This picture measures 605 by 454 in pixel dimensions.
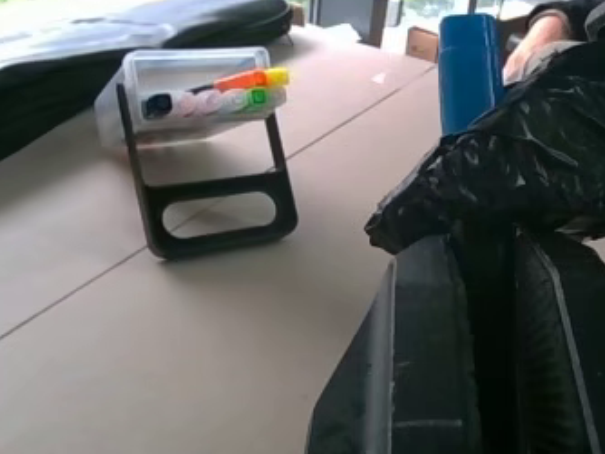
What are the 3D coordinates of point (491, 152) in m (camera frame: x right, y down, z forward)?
(0.026, -0.010, 0.094)

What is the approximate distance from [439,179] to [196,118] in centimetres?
25.4

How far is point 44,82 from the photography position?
44.2 cm

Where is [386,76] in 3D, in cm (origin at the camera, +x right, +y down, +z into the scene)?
(7.7, -13.6, 63.8)

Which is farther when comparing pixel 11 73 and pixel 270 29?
pixel 270 29

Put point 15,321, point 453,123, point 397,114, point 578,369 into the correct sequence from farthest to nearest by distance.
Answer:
point 397,114 → point 15,321 → point 453,123 → point 578,369

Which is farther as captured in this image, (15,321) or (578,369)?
(15,321)

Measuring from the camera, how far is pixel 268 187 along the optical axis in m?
0.358

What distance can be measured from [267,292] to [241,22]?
0.352 metres

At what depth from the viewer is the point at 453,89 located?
11.7cm

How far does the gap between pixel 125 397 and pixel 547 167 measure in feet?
0.726

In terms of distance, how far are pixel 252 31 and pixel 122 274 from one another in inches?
14.10

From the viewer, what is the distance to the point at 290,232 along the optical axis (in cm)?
37.8

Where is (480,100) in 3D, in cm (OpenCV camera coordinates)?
(2.9, -2.1, 11.3)

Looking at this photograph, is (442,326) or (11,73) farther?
(11,73)

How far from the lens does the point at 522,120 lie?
3.72 inches

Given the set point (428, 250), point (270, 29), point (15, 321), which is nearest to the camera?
point (428, 250)

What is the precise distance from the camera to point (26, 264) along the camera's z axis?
0.349 meters

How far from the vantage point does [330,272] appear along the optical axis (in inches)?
14.28

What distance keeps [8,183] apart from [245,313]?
6.67 inches

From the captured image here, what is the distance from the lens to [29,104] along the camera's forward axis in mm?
439

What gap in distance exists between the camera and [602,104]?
0.312 ft

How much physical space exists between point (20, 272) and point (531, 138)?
0.297m
